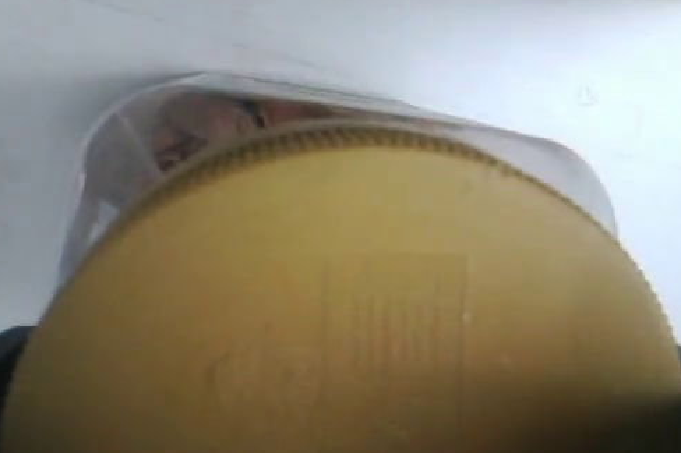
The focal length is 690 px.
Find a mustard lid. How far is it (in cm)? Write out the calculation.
Position in the image: (342, 335)
Edge pixels: (20, 361), (677, 361)
Size in pixels = 677 − 20 = 657 px
Physical size ≈ 7.6 cm
Distance from the camera = focal length × physical size / size in pixels = 690 × 7.6 / 657 = 8.0 cm
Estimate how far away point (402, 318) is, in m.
0.08
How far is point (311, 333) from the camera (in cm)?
7.7
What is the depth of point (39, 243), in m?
0.24
